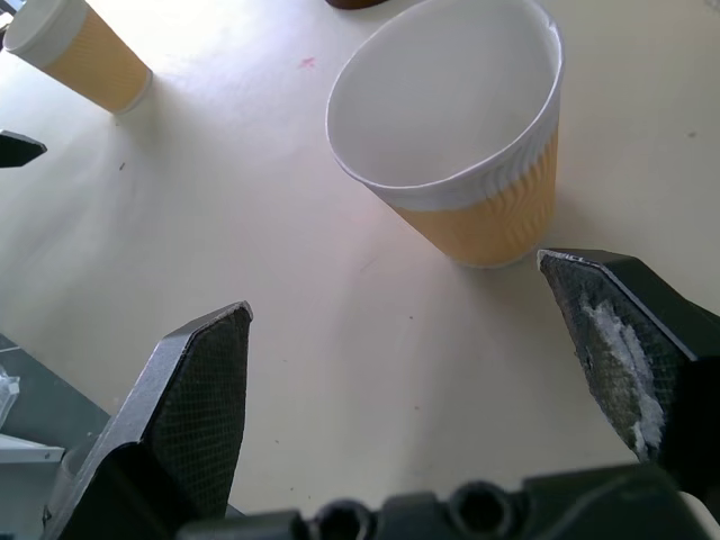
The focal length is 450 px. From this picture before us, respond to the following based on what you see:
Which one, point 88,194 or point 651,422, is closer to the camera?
point 651,422

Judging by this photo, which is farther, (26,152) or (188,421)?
(26,152)

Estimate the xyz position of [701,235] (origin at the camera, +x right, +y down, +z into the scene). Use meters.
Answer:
(0.122, -0.012, 0.154)

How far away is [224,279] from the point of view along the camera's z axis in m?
0.231

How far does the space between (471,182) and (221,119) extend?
0.226 m

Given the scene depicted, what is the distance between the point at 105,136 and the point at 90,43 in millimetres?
77

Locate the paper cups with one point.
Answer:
[462, 146]

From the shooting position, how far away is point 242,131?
0.906ft

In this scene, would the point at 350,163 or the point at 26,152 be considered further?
the point at 26,152

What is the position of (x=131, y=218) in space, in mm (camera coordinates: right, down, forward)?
(-142, -32, 281)

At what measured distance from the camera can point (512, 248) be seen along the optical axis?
0.162 m

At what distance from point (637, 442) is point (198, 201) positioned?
0.806 ft

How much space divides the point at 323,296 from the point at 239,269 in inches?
2.10

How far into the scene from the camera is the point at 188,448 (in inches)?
2.71

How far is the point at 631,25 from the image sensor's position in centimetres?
19.4

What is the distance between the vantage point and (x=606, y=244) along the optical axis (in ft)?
0.536

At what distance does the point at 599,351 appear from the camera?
0.079 meters

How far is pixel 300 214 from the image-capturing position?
228 millimetres
